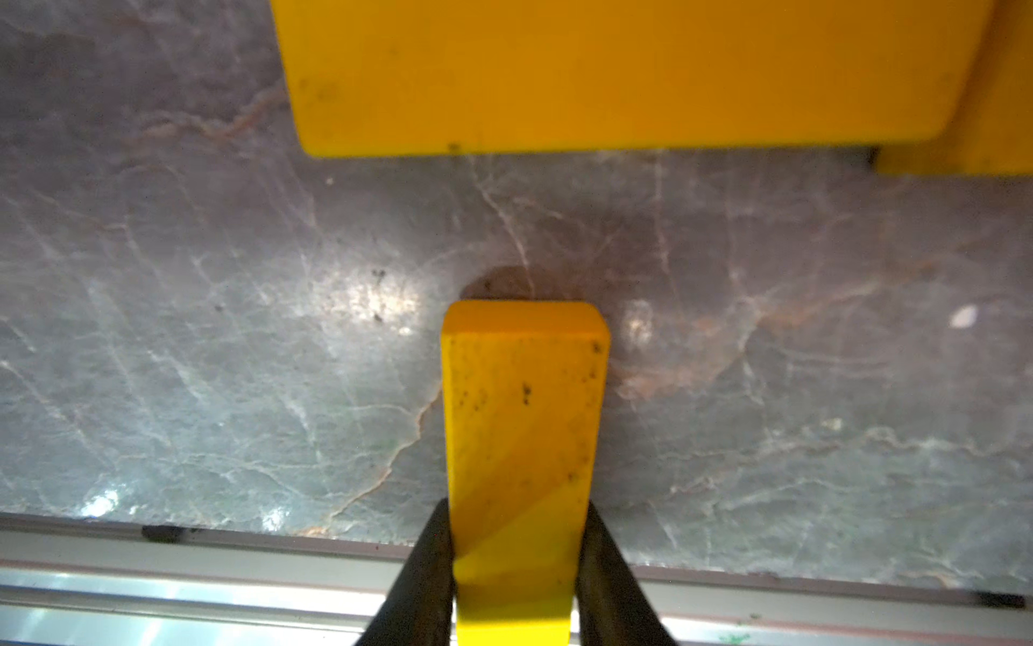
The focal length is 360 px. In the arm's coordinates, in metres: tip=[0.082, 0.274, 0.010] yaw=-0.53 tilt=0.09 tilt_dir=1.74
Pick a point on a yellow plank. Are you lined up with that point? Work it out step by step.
Yellow plank: at (367, 52)
Spot straight below the gripper: (513, 523)
Offset right in the picture ≈ -0.020 m
Offset up in the picture ≈ 0.095 m
Picture right, in the arm's axes = (cos(yaw), sin(yaw)) = (cos(-0.53), sin(-0.53)) = (0.863, -0.506)
Picture up, in the arm's axes = (-sin(yaw), cos(yaw)) = (0.506, 0.863)
Move = offset right * picture right + offset up * picture up = -0.020 * (0.863, -0.506) + 0.095 * (0.506, 0.863) = (0.031, 0.092) m
Target = tip + move = (0.082, 0.274) + (0.031, 0.092) = (0.113, 0.366) m
Length of the move = sqrt(0.031^2 + 0.092^2) = 0.097 m
Lined up (within 0.02 m)? 0.097 >= 0.02, so no
